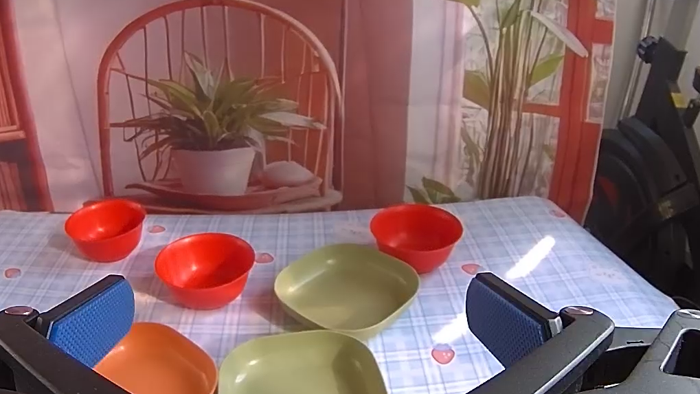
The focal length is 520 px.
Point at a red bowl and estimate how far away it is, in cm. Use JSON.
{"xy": [203, 271], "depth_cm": 62.8}
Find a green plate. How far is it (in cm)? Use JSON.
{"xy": [352, 289], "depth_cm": 59.8}
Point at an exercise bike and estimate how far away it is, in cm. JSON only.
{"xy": [653, 209], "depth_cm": 79.0}
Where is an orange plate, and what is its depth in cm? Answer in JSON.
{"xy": [157, 364], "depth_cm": 48.2}
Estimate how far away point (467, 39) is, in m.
0.801
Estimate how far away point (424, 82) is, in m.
0.832
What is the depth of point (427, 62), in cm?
81.8
